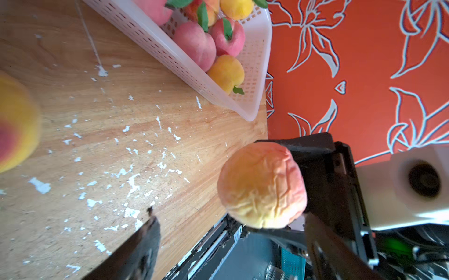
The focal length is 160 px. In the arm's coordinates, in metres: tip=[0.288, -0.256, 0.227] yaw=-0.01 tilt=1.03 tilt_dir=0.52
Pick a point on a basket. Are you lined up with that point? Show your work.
Basket: at (147, 29)
Spot straight below the gripper: (102, 174)
Gap right in the picture ≈ 0.006 m
Gap up in the picture ≈ 0.145 m
Picture right, in the arm's axes = (cos(yaw), sin(yaw)) = (cos(-0.01), sin(-0.01)) = (1.000, -0.010)
Picture up, in the arm's axes = (-sin(yaw), cos(yaw)) = (0.010, 1.000)
Move = gap right × picture right + gap up × picture up = 0.006 × (1.000, -0.010) + 0.145 × (0.010, 1.000) = (0.007, 0.145) m
New position = tip + move = (0.288, -0.256) + (0.007, 0.145) = (0.295, -0.111) m
Length of the move = √(0.007² + 0.145²) = 0.145 m
Lined up (within 0.02 m)? 0.145 ≥ 0.02, so no
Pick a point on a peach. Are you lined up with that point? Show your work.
Peach: at (195, 42)
Spot straight below the gripper: (102, 174)
Gap right in the picture ≈ 0.097 m
Gap up in the picture ≈ 0.183 m
Picture right, in the arm's axes = (cos(yaw), sin(yaw)) = (cos(-0.01), sin(-0.01)) = (1.000, -0.010)
Picture up, in the arm's axes = (-sin(yaw), cos(yaw)) = (0.010, 1.000)
Move = gap right × picture right + gap up × picture up = 0.097 × (1.000, -0.010) + 0.183 × (0.010, 1.000) = (0.099, 0.182) m
New position = tip + move = (0.288, -0.256) + (0.099, 0.182) = (0.387, -0.074) m
Length of the move = √(0.099² + 0.182²) = 0.207 m
Lined up (within 0.02 m)? 0.207 ≥ 0.02, so no
